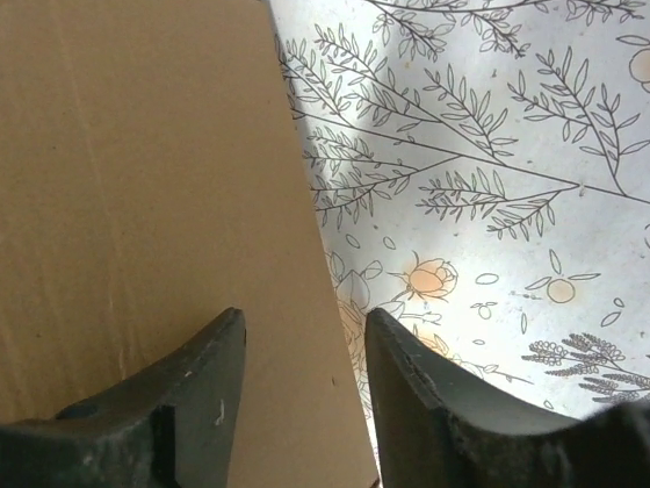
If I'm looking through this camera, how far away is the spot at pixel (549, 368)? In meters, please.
0.194 meters
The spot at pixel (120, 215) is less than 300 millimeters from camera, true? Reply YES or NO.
YES
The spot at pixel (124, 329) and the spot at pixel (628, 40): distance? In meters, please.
0.165 meters
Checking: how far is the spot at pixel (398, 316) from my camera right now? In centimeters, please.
21.3 centimeters
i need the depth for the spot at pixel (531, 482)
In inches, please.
1.9 inches
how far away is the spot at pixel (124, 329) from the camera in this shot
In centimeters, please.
12.0 centimeters
